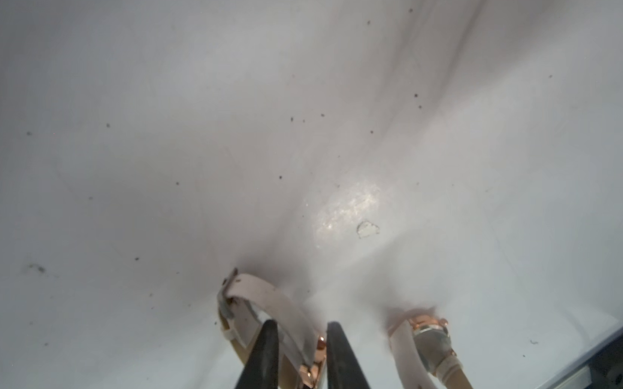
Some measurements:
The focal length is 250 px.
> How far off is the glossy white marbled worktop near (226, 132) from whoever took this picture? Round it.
8 centimetres
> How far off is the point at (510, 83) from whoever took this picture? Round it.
10 centimetres
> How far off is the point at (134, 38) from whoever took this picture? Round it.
7 centimetres
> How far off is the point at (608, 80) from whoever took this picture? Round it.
11 centimetres
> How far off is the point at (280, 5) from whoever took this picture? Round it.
8 centimetres
